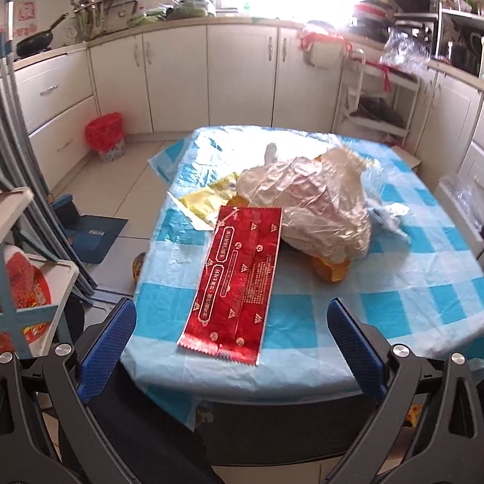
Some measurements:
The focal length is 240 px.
Input: Right or left: which direction should I push the red-lined bin @ (x=104, y=136) to close its gap with the photo's centre line?
Output: right
Input: Rejecting the object shown higher in the frame, which of the long red wrapper @ (x=236, y=279) or the yellow wrapper @ (x=209, y=197) would be chosen?
Output: the long red wrapper
Input: Panning which way, left or right, would carry the red-lined bin @ (x=104, y=136) out of view before it ever reaches the centre?
Output: right
Input: If a loop walks image rows from top to bottom, which of the long red wrapper @ (x=236, y=279) or the yellow wrapper @ (x=209, y=197) does it hit first?
Output: the yellow wrapper
